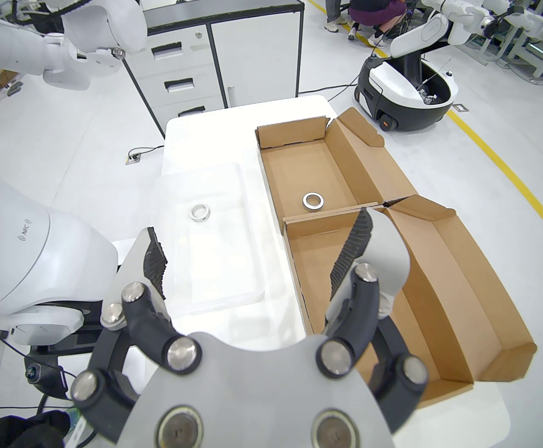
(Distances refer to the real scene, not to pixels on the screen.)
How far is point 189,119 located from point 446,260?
0.867m

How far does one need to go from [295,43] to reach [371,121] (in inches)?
45.31

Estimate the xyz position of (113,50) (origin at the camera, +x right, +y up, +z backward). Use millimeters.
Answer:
(-217, 245, -286)

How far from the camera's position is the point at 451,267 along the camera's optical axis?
1.359 feet

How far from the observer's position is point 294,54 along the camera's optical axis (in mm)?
869

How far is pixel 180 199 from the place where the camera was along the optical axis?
21.46 inches

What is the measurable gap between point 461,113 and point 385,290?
259.2cm

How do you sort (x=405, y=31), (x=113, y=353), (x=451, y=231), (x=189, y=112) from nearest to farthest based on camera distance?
1. (x=113, y=353)
2. (x=451, y=231)
3. (x=189, y=112)
4. (x=405, y=31)

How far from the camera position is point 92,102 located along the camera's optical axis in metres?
2.163

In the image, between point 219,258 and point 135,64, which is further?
point 135,64

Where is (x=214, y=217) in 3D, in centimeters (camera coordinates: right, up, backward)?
(-11.7, -0.3, -50.8)

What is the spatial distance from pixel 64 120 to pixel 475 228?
3.609 meters

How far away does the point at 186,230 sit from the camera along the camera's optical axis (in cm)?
49.5

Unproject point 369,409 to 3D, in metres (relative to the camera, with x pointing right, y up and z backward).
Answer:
(0.028, -0.050, -0.049)

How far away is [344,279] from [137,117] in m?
2.413

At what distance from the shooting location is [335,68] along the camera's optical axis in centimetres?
221.3

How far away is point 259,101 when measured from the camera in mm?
1027

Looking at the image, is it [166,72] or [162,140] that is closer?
[166,72]

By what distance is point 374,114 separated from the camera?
1601 mm

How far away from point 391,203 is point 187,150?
584 mm

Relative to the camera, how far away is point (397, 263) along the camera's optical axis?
0.075 m

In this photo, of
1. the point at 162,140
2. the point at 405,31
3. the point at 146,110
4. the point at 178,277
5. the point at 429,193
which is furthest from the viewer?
the point at 405,31

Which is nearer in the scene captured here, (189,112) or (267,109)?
(267,109)
